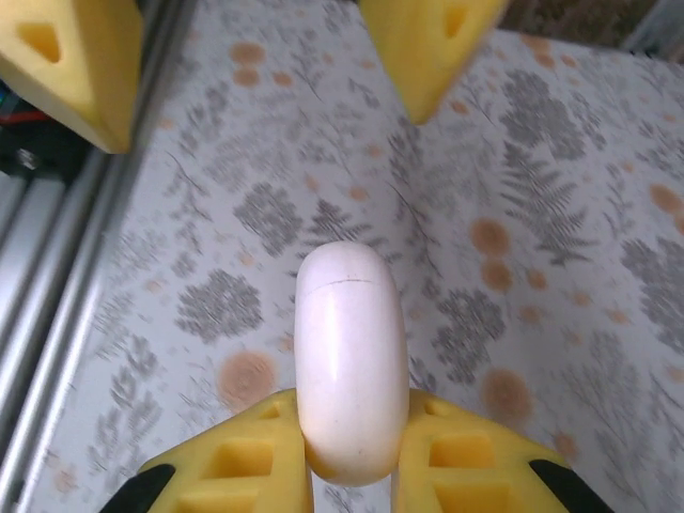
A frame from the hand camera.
Estimate how far from the lens the charging case at (351, 363) is.
Answer: 2.6 in
Which one's nearer, the spot at pixel (206, 76) or the spot at pixel (647, 317)?
Answer: The spot at pixel (647, 317)
Please report the distance between the lens and the spot at pixel (366, 109).
Answer: 17.8 in
What's the z-distance of the spot at pixel (362, 123) from the camera?
Answer: 17.3 in
Is the spot at pixel (228, 430) out past 1.9 in from the camera? (yes/no)
Answer: Yes
